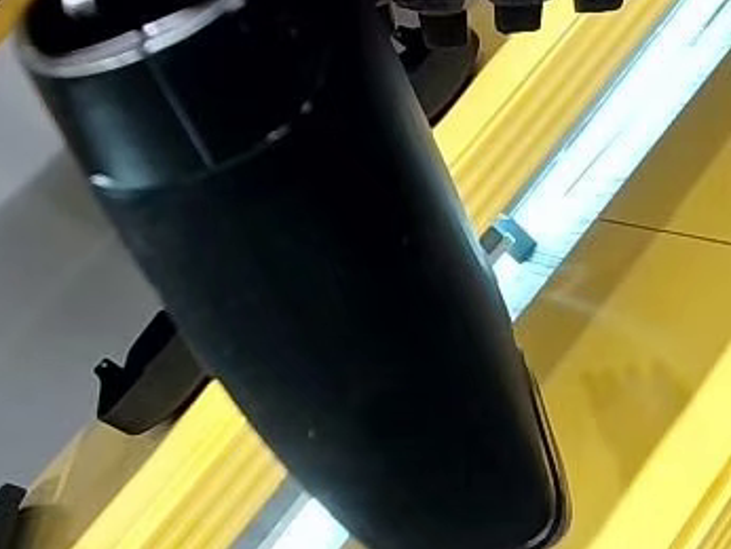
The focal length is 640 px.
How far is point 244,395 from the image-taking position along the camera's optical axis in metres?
0.074

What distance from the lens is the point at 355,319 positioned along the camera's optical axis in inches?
2.60

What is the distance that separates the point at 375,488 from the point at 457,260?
0.028 metres

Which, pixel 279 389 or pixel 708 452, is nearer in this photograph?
pixel 279 389

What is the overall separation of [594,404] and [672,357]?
0.309 ft

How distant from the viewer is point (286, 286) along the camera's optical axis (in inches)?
2.52

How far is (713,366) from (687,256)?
0.544 ft

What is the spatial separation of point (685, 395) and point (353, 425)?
0.578 metres

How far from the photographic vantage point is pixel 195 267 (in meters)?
0.065

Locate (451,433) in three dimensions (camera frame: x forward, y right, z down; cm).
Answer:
(7.4, 1.0, 1.8)

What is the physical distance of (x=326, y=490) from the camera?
0.079 m

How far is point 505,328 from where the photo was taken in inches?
3.10

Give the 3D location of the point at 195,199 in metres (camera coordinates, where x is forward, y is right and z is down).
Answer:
(0.060, -0.015, -0.007)

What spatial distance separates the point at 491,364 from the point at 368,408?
1.5cm

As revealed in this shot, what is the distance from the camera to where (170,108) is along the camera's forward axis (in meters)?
0.056

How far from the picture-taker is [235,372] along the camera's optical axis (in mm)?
72

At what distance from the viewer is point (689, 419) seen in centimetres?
54.4

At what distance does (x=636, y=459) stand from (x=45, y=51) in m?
0.600

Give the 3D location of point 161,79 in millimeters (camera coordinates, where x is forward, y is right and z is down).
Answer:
(54, -17, -16)

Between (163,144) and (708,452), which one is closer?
(163,144)

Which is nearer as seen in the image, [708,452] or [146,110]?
[146,110]
